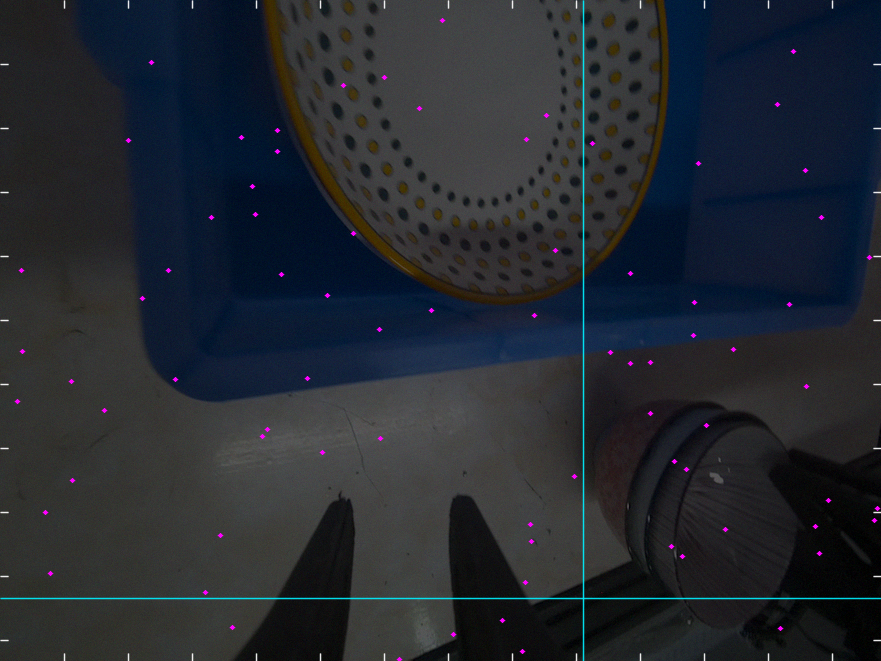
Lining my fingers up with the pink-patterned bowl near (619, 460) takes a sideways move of 15 centimeters right.
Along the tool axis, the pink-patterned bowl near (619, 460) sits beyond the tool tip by 12 centimeters.
